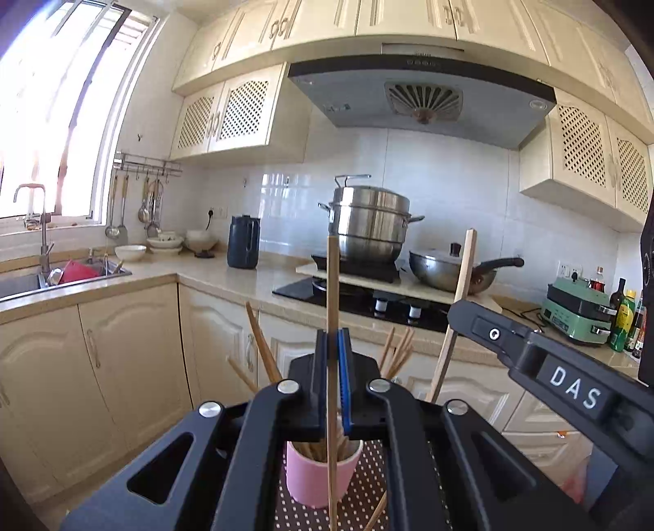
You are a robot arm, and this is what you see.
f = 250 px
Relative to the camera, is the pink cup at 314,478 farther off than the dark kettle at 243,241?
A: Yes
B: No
B
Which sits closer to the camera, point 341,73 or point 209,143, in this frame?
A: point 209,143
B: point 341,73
B
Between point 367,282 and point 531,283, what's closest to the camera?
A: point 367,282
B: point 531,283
A
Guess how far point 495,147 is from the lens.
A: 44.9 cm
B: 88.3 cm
B
